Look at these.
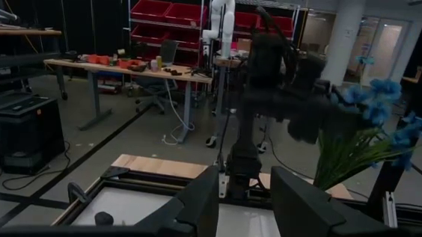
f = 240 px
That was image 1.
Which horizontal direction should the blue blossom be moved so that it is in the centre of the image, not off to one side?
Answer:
left
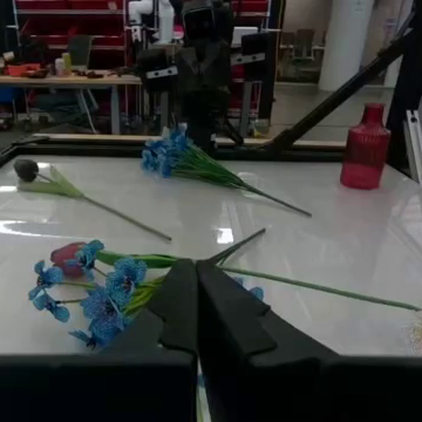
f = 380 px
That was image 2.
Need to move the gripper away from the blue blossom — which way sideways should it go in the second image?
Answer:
right
